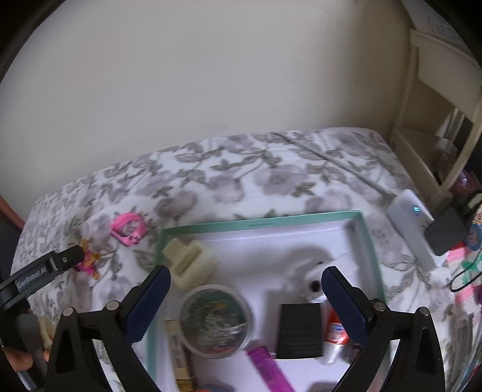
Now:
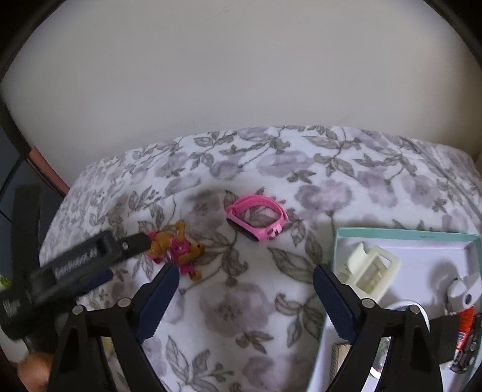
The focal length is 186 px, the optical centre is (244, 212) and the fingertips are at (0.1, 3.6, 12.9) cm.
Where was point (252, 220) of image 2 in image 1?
[127, 231]
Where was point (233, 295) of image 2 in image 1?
[115, 286]
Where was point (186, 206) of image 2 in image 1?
[94, 227]
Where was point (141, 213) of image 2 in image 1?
[69, 237]
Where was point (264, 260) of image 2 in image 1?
[131, 259]
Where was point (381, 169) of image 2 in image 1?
[234, 169]
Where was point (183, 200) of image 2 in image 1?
[92, 223]
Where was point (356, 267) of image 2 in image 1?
[174, 258]
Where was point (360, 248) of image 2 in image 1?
[171, 243]
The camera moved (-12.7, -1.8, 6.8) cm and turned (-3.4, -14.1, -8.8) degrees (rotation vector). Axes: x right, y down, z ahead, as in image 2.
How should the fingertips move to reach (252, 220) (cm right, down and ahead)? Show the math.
In image 1: (127, 231)
Lens distortion: too large to triangulate
Depth by eye ~ 21.4 cm
Right of the camera = (x - centre x) * depth / focal length = (252 - 244) * 21.4 / 186 = 0.9 cm
Down from the camera = (y - centre y) * depth / focal length = (220 - 212) * 21.4 / 186 = 0.9 cm
Offset = (right, down, depth) - fingertips = (0.9, 0.9, 21.4) - (0.1, 3.6, 12.9) = (0.8, -2.7, 8.5) cm
Would closing now pinch that exact spot? no
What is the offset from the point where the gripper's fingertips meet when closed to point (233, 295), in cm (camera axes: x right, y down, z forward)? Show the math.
In image 1: (115, 286)
Lens distortion: too large to triangulate
Depth by eye ~ 17.3 cm
Right of the camera ~ -1.1 cm
Down from the camera ~ 8.2 cm
Offset = (right, down, depth) - fingertips = (-1.1, 8.2, 17.3) - (0.1, 3.6, 12.9) = (-1.2, 4.6, 4.4) cm
Would closing now pinch that exact spot? no
